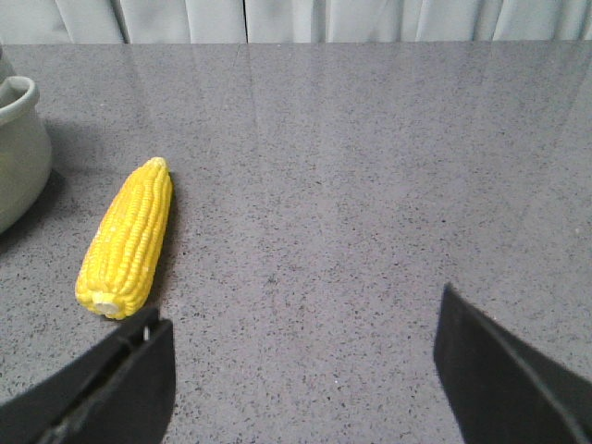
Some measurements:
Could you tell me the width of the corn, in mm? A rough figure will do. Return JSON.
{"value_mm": 49}
